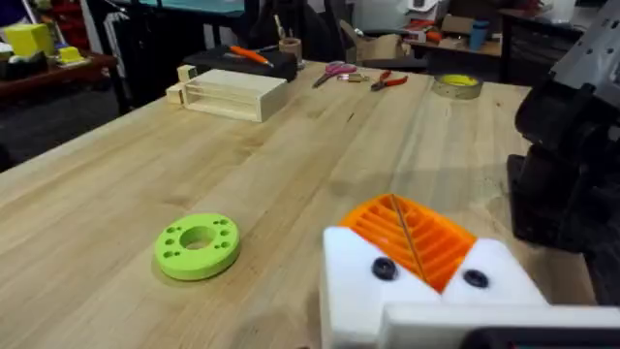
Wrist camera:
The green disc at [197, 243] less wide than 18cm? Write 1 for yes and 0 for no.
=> 1
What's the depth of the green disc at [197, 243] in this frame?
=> About 39.7cm
